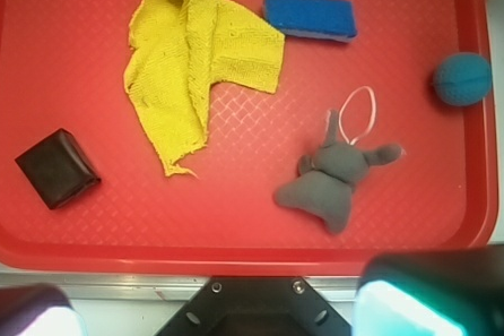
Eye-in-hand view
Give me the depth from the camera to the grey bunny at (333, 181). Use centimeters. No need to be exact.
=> Roughly 26 centimeters
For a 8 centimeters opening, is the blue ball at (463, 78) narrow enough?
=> Yep
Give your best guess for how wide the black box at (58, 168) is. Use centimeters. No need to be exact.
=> Roughly 4 centimeters
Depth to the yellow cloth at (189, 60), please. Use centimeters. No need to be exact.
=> Roughly 28 centimeters
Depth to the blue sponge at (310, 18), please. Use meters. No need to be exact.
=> Roughly 0.28 meters
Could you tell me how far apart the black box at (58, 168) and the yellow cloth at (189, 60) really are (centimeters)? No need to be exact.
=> Roughly 12 centimeters
